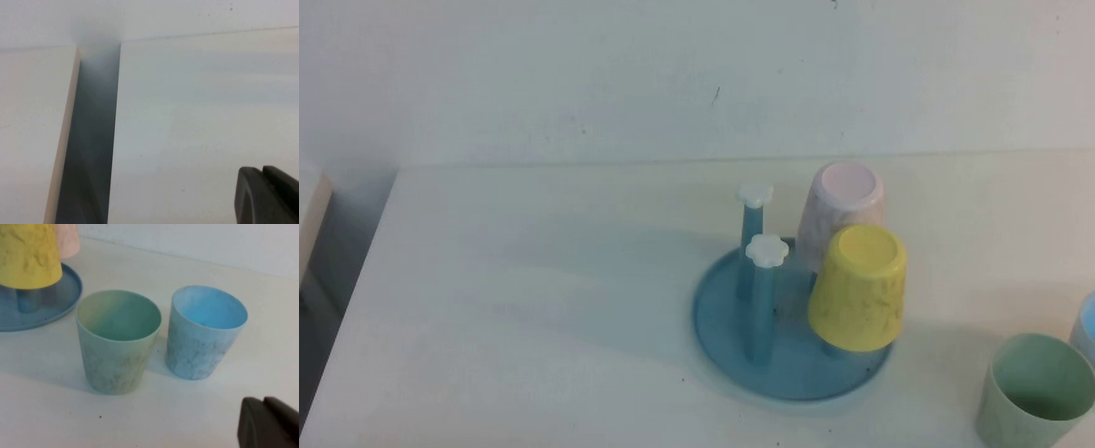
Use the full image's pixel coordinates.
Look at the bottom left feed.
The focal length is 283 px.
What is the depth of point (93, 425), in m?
0.269
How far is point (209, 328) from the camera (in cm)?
25.9
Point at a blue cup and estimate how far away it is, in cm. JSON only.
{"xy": [205, 331], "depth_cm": 26.3}
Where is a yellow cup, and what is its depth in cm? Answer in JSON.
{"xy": [29, 253], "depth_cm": 28.8}
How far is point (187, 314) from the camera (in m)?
0.324
